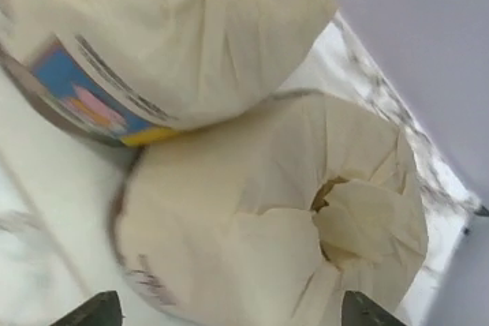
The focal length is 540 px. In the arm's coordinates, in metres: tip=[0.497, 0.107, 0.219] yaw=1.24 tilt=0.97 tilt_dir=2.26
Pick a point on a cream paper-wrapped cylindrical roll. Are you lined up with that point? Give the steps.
Cream paper-wrapped cylindrical roll: pixel (272, 210)
Going straight down, the gripper lands at: (53, 251)
Error right in the picture ≈ 0.046 m
Error up in the picture ≈ 0.023 m
Picture right, in the arm's axes = (cos(yaw), sin(yaw)) = (cos(1.24), sin(1.24)) = (0.325, 0.946)
Picture up, in the arm's axes = (-sin(yaw), cos(yaw)) = (-0.946, 0.325)
Move = error right * picture right + error up * picture up = 0.046 * (0.325, 0.946) + 0.023 * (-0.946, 0.325) = (-0.007, 0.051) m
Target = tip + move = (0.497, 0.107) + (-0.007, 0.051) = (0.490, 0.158) m
Length of the move = sqrt((-0.007)^2 + 0.051^2) = 0.051 m
Lined up (within 0.02 m)? 0.051 >= 0.02, so no
